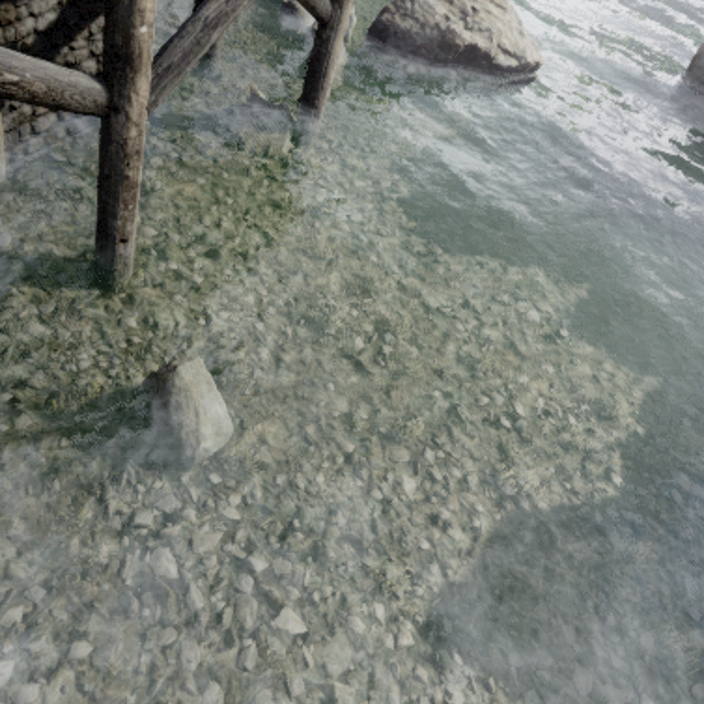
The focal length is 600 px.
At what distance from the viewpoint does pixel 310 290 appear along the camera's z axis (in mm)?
7844

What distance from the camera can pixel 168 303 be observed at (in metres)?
6.79

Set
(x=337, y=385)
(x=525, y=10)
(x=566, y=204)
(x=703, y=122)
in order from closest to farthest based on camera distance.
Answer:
1. (x=337, y=385)
2. (x=566, y=204)
3. (x=703, y=122)
4. (x=525, y=10)

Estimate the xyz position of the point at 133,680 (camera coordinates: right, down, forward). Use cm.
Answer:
(-166, 241, 459)

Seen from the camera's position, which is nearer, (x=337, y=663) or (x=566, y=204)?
(x=337, y=663)

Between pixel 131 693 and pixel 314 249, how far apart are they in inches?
219

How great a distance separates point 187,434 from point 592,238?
8.66 meters

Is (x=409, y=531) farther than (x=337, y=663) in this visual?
Yes

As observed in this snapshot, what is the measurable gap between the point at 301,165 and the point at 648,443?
20.3 feet

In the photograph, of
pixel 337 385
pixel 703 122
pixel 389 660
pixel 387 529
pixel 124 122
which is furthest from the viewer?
pixel 703 122

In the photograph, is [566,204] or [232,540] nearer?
[232,540]

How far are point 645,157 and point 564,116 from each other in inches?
79.5

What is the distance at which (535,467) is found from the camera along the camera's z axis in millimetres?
7386

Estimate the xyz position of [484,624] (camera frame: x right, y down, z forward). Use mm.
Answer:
(1142, 2422, 5990)

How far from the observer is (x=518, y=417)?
7722mm

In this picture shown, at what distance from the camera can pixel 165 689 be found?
4648 mm

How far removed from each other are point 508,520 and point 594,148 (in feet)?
33.9

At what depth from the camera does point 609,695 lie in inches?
237

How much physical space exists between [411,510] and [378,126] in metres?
7.60

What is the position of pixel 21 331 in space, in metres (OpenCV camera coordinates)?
(-3.44, -0.22, 5.82)

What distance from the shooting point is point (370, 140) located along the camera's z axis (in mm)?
10735

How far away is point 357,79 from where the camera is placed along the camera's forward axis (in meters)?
12.0

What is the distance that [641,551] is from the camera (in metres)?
7.17
